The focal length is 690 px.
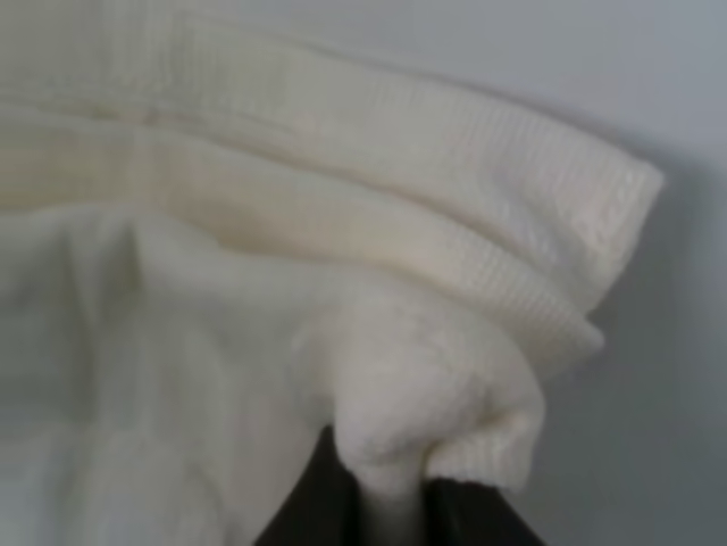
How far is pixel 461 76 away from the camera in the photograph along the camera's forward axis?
0.114 meters

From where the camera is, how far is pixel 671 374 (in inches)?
5.30

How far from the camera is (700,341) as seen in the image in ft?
0.433

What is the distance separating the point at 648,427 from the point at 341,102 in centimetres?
8.8

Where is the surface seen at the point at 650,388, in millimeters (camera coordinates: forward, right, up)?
(136, 55, -22)

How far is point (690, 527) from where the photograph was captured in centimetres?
14.9

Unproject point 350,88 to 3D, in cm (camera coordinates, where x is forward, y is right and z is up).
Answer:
(11.5, -0.3, 3.1)

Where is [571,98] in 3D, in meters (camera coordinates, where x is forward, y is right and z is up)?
(0.114, 0.034, 0.029)

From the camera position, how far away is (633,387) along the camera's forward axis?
13.6cm

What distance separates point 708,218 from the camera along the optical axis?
12.3 cm

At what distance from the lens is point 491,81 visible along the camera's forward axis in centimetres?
11.4

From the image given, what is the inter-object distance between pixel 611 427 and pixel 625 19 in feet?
0.253

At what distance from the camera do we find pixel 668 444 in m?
0.141

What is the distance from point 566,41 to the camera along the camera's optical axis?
0.110 metres

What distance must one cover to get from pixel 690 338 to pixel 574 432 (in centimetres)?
2.9

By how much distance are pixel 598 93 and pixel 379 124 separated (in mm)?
36
